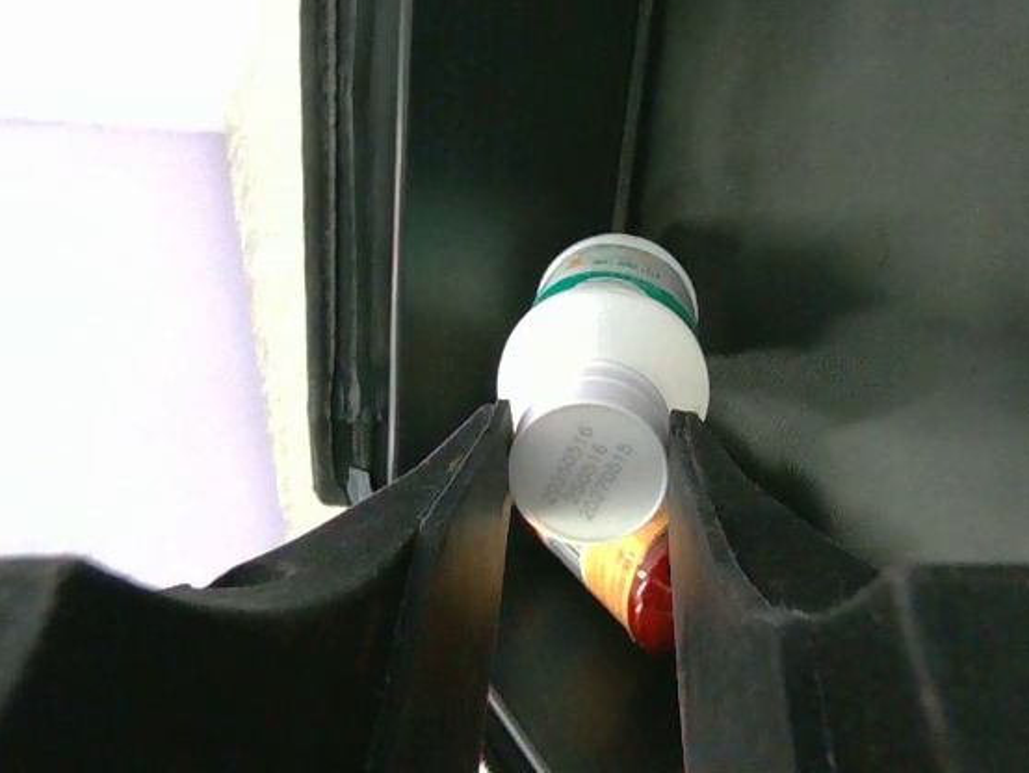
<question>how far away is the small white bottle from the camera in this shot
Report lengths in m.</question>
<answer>0.154</answer>
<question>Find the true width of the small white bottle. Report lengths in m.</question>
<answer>0.043</answer>
